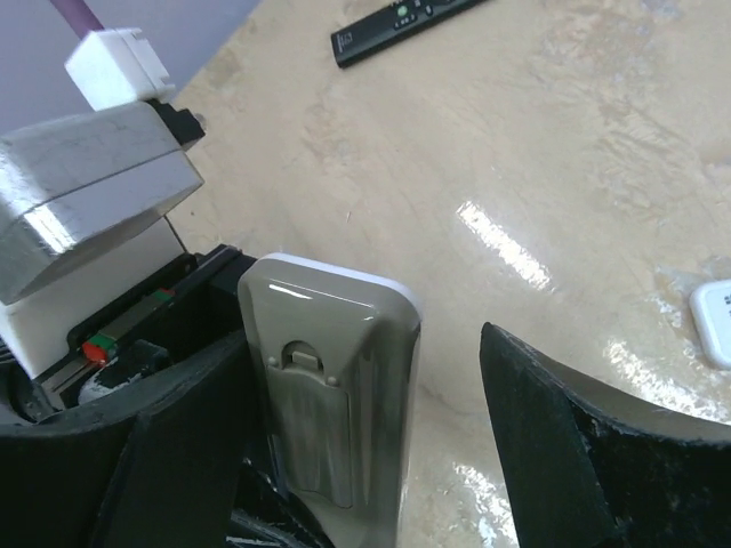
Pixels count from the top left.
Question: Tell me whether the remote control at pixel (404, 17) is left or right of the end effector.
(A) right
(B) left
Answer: (A)

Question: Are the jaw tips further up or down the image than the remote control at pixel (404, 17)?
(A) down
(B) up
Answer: (A)

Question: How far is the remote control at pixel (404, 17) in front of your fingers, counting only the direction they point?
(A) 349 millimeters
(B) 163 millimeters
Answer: (A)

